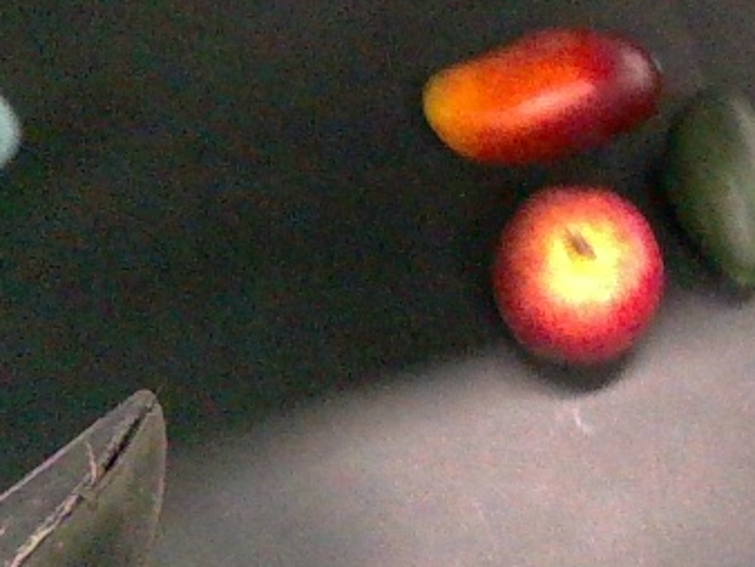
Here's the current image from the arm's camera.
To center on the apple @ <577, 271>, the arm must translate right.
Straight-line range from the fingertips to the fruit @ <557, 92>: 0.365 m.
The axial distance from the jaws to the apple @ <577, 271> is 0.248 m.
